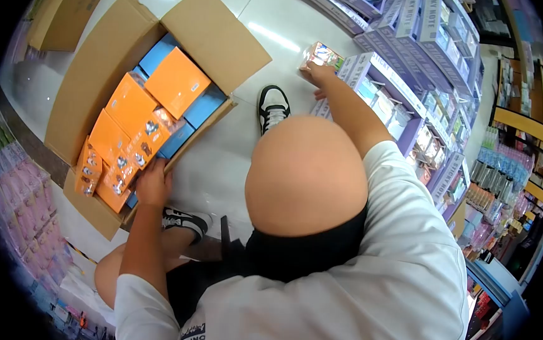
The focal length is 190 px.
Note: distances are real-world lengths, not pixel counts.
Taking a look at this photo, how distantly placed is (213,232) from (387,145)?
741 mm

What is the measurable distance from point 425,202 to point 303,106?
0.582 metres

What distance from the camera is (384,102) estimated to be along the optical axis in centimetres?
54.1

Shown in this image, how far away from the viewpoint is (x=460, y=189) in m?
0.639

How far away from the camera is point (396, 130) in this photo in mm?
588

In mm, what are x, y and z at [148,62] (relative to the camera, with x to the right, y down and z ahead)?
(-319, -265, 362)

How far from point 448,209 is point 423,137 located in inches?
23.19

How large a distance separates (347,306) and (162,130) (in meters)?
0.397

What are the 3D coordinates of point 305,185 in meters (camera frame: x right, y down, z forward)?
(0.033, 0.015, 0.187)

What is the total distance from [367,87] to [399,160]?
38.4 cm

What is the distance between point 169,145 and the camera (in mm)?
459

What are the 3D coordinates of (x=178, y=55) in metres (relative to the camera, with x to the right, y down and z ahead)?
(-0.203, -0.239, 0.324)

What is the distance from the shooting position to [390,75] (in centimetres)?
44.7

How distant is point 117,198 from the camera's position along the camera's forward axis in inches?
16.65

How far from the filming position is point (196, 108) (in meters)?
0.437

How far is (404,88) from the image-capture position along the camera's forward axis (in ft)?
1.541

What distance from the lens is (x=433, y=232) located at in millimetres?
147

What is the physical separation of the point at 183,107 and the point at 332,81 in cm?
34.6
